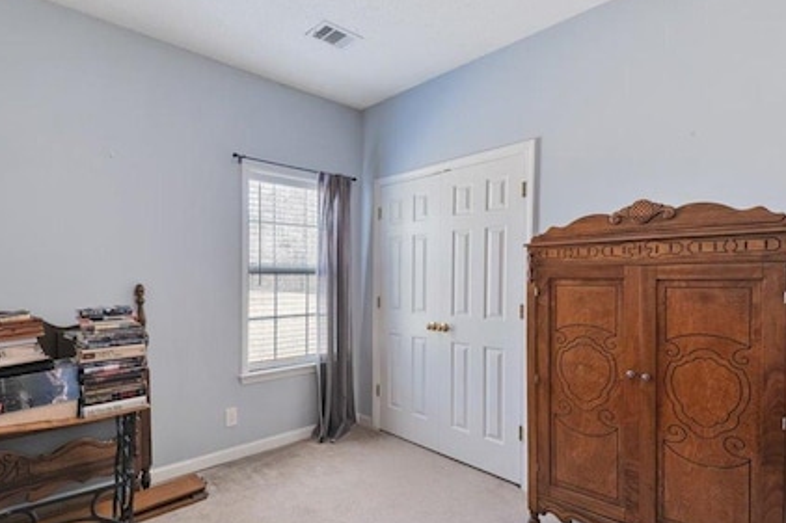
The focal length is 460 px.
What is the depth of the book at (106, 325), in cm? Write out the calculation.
Opposite edges: (78, 326), (140, 323)
Actual span ~ 30.0 cm
Span in pixels = sqrt((140 - 78)**2 + (326 - 323)**2) = 62 px
Depth = focal length * actual span / span in pixels = 460 * 30.0 / 62 = 222.6 cm
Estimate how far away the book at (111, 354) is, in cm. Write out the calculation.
Opposite edges: (76, 357), (146, 349)
Actual span ~ 33.5 cm
Span in pixels = sqrt((146 - 76)**2 + (357 - 349)**2) = 70 px
Depth = focal length * actual span / span in pixels = 460 * 33.5 / 70 = 220.1 cm
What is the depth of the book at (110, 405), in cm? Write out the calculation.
Opposite edges: (80, 413), (148, 401)
Actual span ~ 32.0 cm
Span in pixels = sqrt((148 - 80)**2 + (413 - 401)**2) = 69 px
Depth = focal length * actual span / span in pixels = 460 * 32.0 / 69 = 213.3 cm
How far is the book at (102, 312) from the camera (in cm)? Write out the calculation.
Opposite edges: (76, 314), (134, 312)
Actual span ~ 28.4 cm
Span in pixels = sqrt((134 - 76)**2 + (314 - 312)**2) = 58 px
Depth = focal length * actual span / span in pixels = 460 * 28.4 / 58 = 225.2 cm
